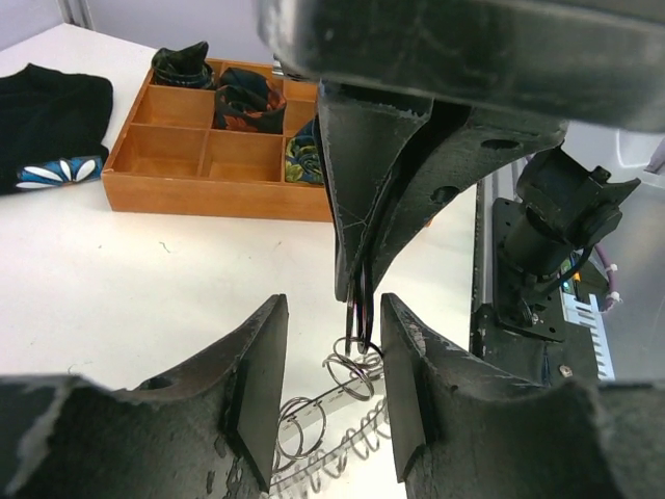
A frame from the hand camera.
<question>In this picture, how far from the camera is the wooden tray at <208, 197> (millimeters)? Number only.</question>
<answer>409</answer>
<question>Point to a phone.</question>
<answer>phone not visible</answer>
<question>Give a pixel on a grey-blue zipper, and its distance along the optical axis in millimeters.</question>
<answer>no grey-blue zipper visible</answer>
